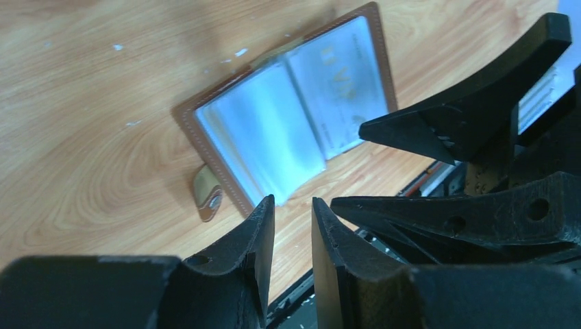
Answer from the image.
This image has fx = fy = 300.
Which has the larger depth value, point (260, 60) or point (455, 55)? Answer: point (455, 55)
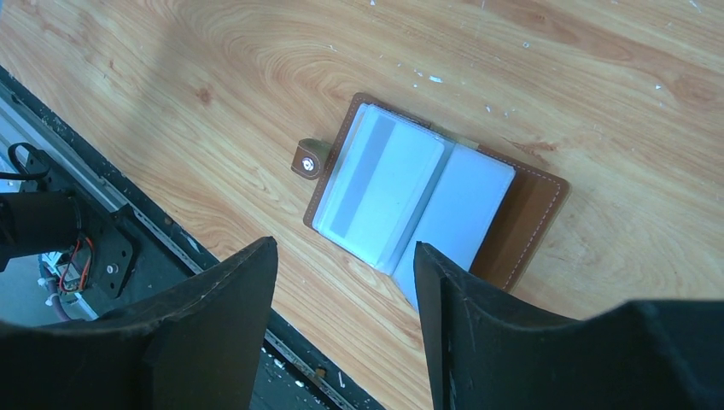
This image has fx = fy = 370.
Which has the larger depth value, point (387, 346) or point (464, 143)? Answer: point (387, 346)
